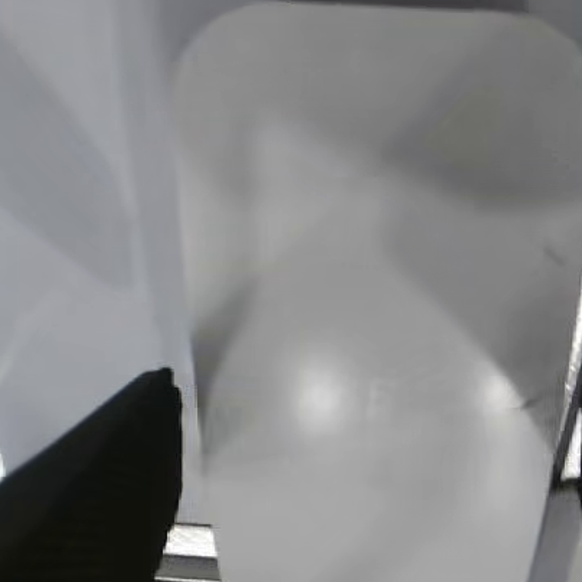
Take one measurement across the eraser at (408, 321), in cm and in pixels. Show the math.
Actual span: about 6.3 cm
Edges: (192, 315), (572, 327)
Apparent span = sqrt((572 - 192)^2 + (327 - 315)^2) = 380 px
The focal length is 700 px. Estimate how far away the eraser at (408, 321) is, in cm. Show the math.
Depth = focal length * actual span / apparent span = 700 * 6.3 / 380 = 11.6 cm
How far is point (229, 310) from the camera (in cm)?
11.7
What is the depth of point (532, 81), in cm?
9.9
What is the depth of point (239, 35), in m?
0.098
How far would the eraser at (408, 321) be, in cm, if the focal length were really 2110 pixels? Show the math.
Depth = focal length * actual span / apparent span = 2110 * 6.3 / 380 = 35.0 cm
